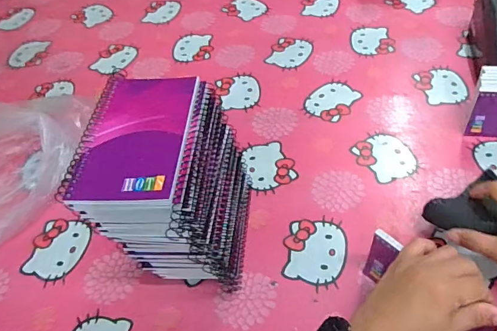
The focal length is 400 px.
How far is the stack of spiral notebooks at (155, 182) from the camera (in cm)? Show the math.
Edges: (159, 79), (160, 278)
Real span ≈ 20.5 cm
Apparent span = √((160 − 159)² + (278 − 79)²) = 199 px
Distance = focal length × real span ÷ apparent span = 400 × 20.5 ÷ 199 = 41.2 cm
